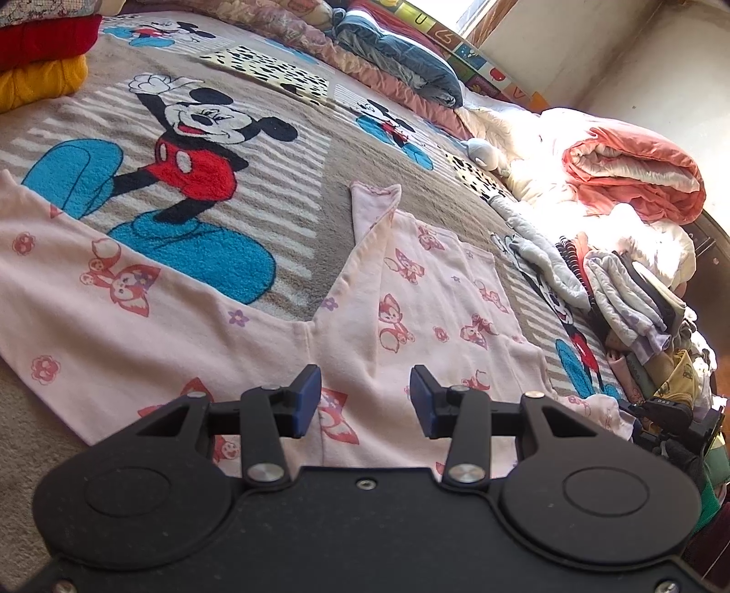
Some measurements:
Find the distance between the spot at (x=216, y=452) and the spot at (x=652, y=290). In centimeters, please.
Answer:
76 cm
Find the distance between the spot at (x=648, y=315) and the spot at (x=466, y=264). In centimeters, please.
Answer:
43 cm
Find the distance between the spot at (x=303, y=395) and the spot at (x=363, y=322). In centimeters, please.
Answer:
12 cm
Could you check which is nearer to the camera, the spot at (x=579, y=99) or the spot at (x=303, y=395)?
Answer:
the spot at (x=303, y=395)
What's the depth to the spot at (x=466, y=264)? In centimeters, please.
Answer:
41 cm
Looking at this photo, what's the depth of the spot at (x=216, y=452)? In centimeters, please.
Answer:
13 cm
